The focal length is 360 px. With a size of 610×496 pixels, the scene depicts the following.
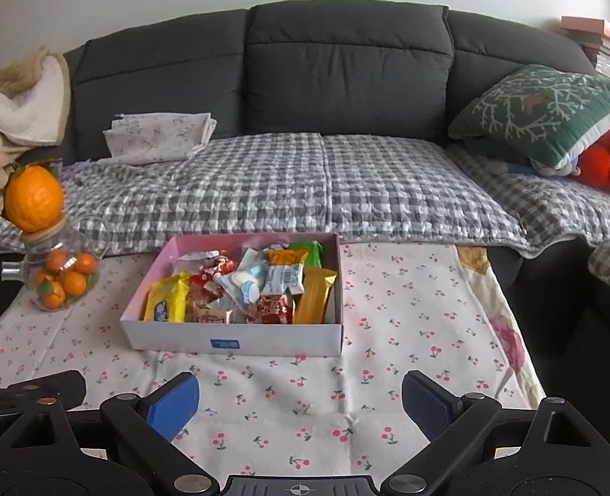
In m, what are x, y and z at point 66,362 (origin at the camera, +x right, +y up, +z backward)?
(-0.305, -0.137, -0.378)

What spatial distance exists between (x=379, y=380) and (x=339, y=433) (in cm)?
7.5

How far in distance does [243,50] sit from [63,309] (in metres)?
0.845

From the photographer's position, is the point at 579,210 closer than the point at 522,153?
Yes

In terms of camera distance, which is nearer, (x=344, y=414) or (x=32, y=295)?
(x=344, y=414)

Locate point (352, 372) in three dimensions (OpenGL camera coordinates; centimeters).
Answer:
(4.8, -12.6, -35.5)

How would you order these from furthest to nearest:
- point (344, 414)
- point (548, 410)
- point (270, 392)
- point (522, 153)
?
point (522, 153) → point (270, 392) → point (344, 414) → point (548, 410)

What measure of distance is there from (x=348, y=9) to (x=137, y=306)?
3.183 feet

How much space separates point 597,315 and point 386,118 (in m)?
0.688

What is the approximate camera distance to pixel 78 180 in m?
0.857

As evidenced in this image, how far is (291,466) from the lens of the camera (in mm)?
265

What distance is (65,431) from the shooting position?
0.061 m

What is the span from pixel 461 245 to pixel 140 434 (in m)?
0.544

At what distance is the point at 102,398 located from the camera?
332 mm

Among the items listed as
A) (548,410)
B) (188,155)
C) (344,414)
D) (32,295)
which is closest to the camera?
(548,410)

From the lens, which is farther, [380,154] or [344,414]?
[380,154]

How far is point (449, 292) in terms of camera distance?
0.461m

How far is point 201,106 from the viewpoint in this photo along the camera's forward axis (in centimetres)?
94.1

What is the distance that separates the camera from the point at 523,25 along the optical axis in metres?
0.872

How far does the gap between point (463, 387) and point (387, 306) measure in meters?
0.146

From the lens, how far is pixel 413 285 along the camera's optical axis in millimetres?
475

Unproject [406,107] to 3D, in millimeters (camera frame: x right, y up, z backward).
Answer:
(268, 378, -905)

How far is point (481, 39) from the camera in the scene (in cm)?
88.4
